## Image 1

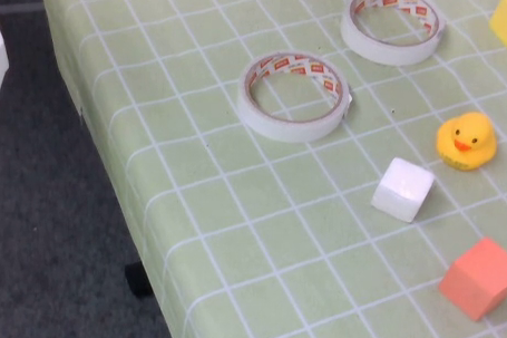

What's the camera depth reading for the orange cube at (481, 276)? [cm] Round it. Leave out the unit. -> 46
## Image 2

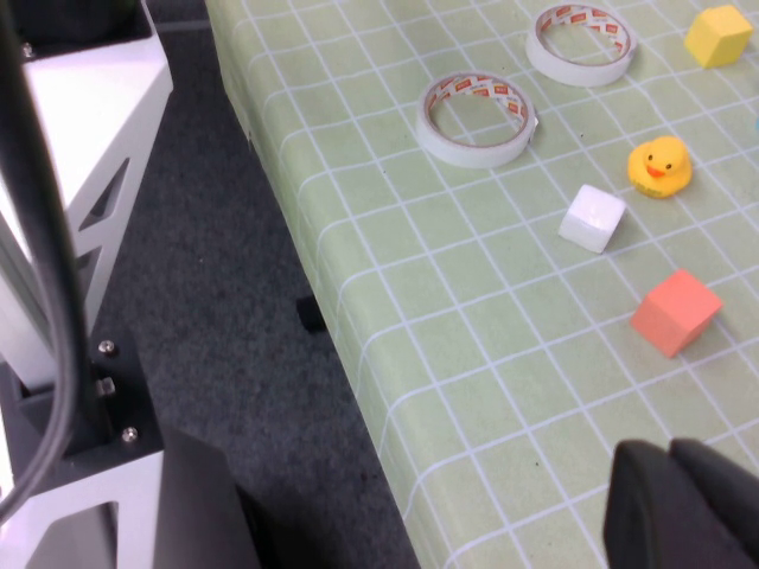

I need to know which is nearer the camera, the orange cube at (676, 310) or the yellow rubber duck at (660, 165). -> orange cube
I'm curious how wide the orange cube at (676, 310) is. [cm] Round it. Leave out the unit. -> 5
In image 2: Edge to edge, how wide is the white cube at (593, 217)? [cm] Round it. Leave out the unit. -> 3
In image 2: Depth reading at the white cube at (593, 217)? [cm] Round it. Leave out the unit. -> 51
